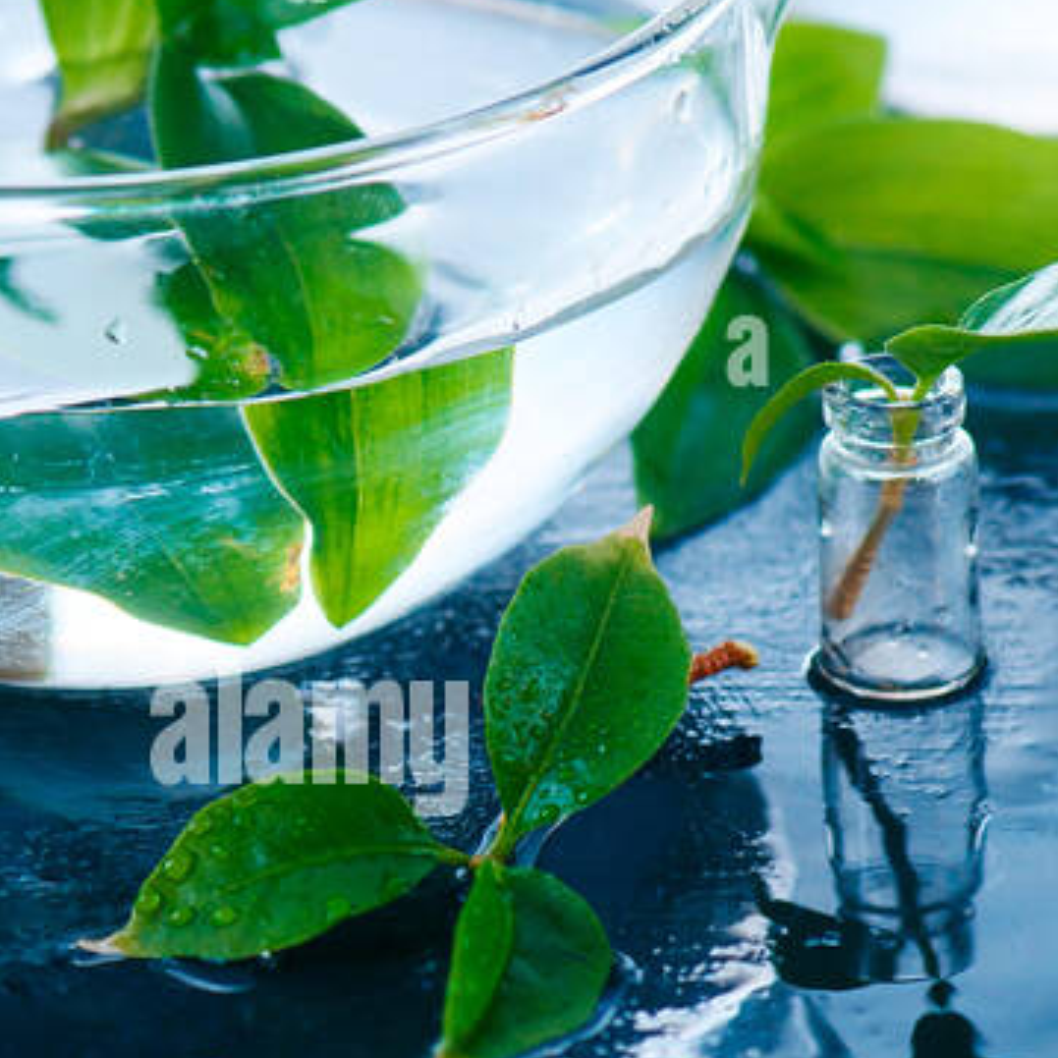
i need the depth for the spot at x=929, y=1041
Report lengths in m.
0.639

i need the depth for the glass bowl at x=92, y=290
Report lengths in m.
0.618

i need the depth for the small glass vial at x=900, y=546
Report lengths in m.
0.681

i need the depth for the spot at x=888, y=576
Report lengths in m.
0.683

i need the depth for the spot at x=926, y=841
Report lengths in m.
0.665

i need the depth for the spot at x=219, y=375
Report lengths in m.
0.630

